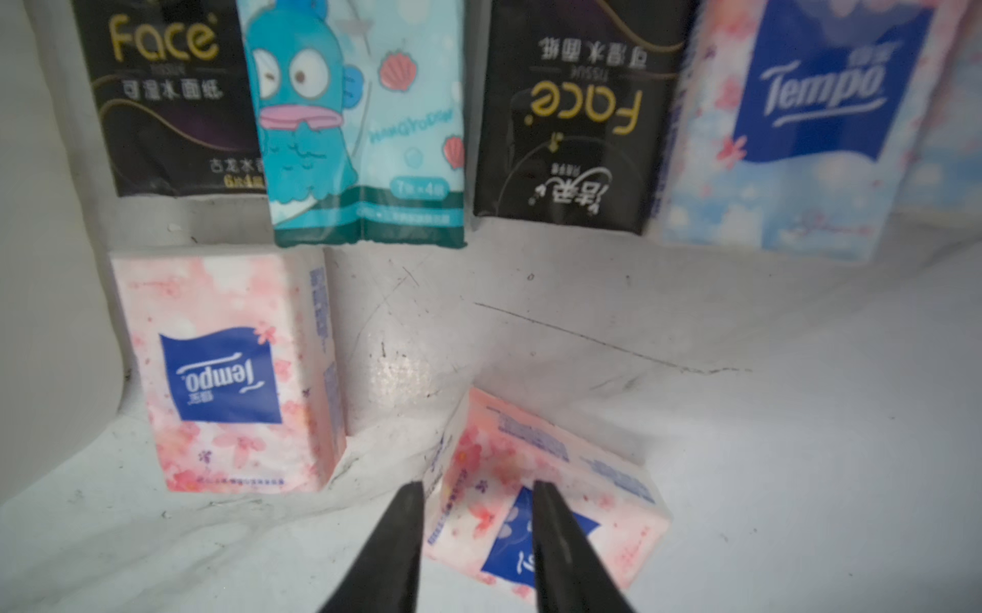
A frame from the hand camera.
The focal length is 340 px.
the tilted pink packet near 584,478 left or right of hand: right
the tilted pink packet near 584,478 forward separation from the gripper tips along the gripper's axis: 0.7 cm
